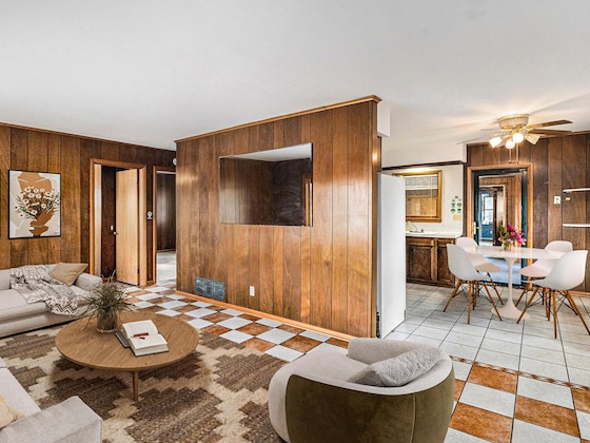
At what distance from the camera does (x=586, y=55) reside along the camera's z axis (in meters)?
2.46

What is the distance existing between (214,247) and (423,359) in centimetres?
380

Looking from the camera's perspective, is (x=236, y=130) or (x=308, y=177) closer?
(x=308, y=177)

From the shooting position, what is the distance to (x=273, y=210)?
164 inches

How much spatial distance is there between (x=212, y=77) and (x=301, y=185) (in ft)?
4.95

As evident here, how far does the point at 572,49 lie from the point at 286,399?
9.53ft

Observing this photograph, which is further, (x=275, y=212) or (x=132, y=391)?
(x=275, y=212)

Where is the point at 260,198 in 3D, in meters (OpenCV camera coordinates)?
(-0.43, -0.28, 4.30)

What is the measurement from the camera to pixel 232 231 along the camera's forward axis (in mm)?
4673

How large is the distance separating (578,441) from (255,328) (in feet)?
9.23

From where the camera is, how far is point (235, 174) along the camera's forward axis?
4610 mm

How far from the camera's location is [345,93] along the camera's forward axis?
3.24m

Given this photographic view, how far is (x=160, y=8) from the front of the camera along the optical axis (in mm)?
1901

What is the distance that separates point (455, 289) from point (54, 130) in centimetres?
589

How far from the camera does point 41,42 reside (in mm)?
2285

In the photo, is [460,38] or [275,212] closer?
[460,38]

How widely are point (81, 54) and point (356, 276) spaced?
2.95 metres

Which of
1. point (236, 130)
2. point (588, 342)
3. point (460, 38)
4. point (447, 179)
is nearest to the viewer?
point (460, 38)

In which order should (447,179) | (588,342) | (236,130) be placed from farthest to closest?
(447,179)
(236,130)
(588,342)

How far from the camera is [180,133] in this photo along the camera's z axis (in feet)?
16.2

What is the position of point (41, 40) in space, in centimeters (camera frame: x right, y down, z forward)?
(-165, -118, 226)

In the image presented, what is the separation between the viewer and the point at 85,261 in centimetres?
517

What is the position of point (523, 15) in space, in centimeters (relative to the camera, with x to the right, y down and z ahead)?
(130, -118, 196)
